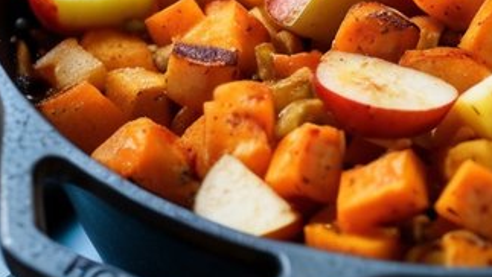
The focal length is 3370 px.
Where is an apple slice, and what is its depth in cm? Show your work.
Position in the image: (381, 95)
Edges: (314, 78), (448, 111)
Apparent span = sqrt((448 - 314)^2 + (111 - 78)^2) = 138 px
Actual span ≈ 3.4 cm
Distance = focal length * actual span / apparent span = 3370 * 3.4 / 138 = 83.0 cm
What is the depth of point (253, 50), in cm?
88.1
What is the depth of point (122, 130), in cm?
85.2
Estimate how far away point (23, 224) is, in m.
0.782
